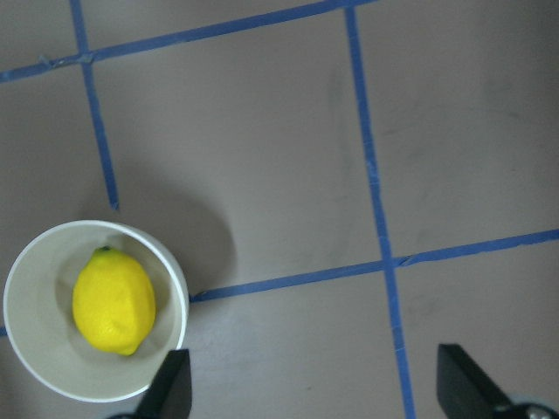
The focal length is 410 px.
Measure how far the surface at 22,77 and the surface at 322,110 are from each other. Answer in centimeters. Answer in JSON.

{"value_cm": 28.1}

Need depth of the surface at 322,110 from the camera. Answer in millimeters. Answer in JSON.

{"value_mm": 367}

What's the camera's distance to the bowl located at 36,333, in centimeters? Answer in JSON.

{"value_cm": 34.6}

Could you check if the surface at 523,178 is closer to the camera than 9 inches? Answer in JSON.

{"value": false}

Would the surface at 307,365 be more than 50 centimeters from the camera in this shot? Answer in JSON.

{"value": false}

